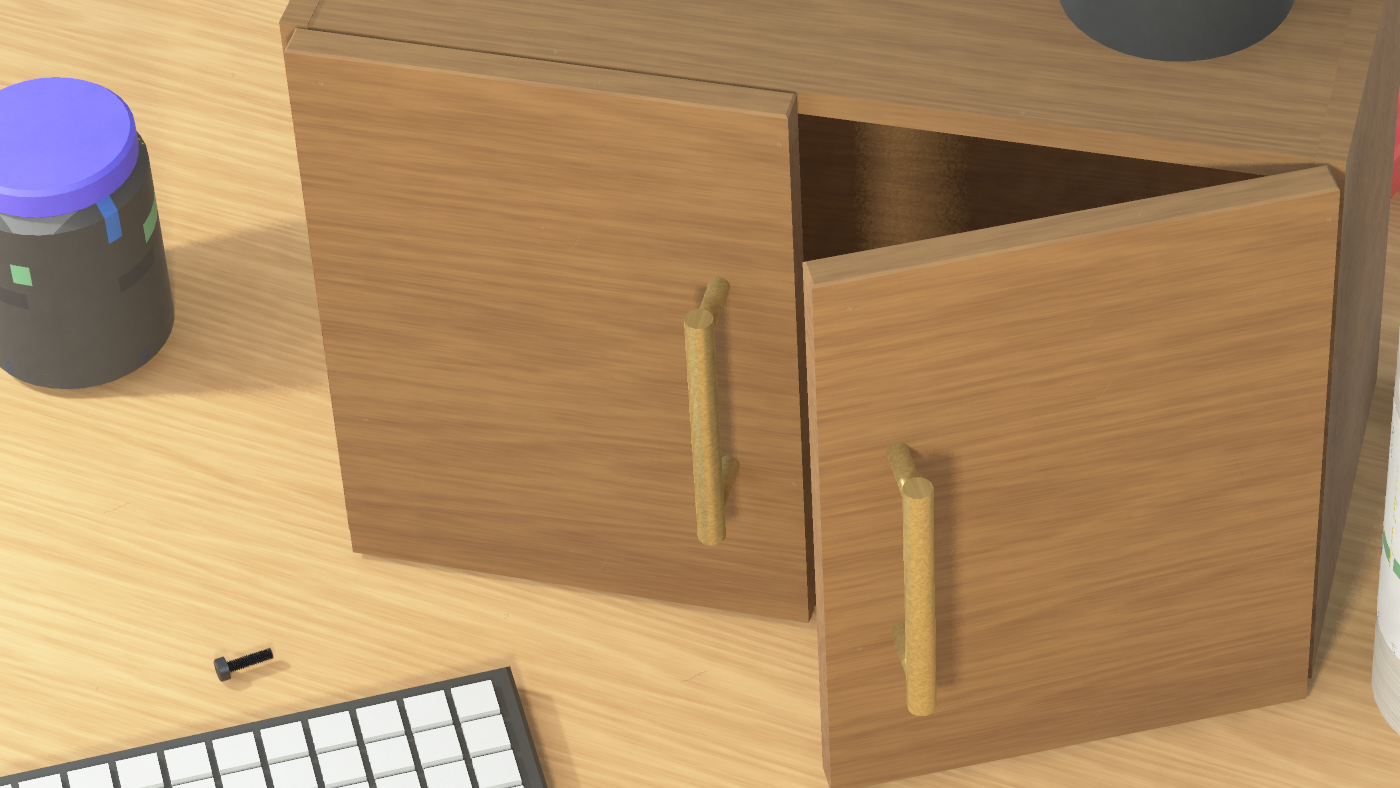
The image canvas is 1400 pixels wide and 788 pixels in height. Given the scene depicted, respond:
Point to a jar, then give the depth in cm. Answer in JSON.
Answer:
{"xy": [77, 238], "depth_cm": 193.6}

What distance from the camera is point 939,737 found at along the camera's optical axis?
71.18 inches

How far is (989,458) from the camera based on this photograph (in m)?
1.71

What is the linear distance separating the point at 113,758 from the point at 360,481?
0.15 m

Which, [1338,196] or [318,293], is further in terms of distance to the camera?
[318,293]

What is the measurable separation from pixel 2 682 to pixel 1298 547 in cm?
51.7

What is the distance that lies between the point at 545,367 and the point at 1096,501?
0.23m

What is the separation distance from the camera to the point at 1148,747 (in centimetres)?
183.0

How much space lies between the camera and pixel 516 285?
1.79 m

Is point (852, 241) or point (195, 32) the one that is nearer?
point (852, 241)

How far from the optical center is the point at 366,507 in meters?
1.90

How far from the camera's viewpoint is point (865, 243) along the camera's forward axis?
199.0 centimetres

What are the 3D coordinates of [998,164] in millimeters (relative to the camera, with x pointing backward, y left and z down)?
(-1941, -123, -94)

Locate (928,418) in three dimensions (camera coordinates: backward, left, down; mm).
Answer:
(-1688, -82, 9)

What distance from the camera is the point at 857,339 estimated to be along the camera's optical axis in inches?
65.09

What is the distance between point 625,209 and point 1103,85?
7.26 inches

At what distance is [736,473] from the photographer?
1824 millimetres
